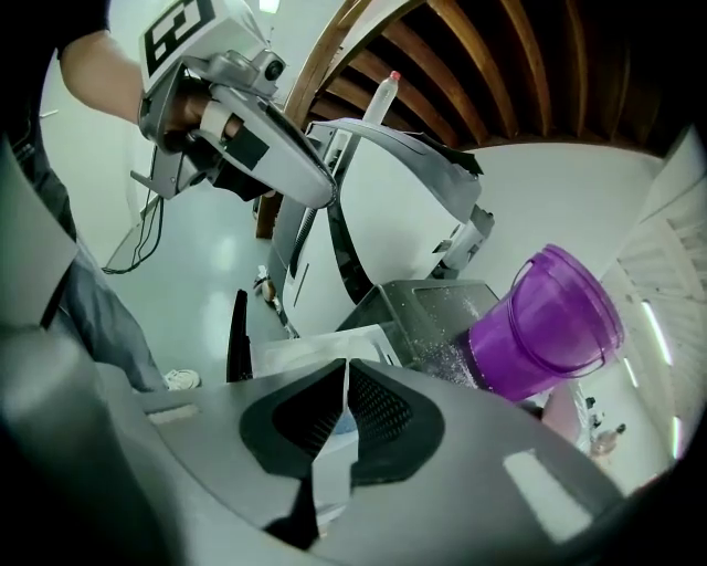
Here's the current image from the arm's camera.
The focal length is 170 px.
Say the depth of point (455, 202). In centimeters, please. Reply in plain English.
The z-distance from the camera to point (455, 202) is 35.6 cm.

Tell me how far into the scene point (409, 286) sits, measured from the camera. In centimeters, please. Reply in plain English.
The distance from the camera to point (409, 286) is 22.2 cm.

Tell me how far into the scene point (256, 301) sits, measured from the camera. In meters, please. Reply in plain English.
Point (256, 301) has a depth from the camera of 1.033 m.

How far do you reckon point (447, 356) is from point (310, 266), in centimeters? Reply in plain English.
The estimated distance from point (310, 266) to point (447, 356) is 49.2 cm.

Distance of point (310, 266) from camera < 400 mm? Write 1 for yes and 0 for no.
0

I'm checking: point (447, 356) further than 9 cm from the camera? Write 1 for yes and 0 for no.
1

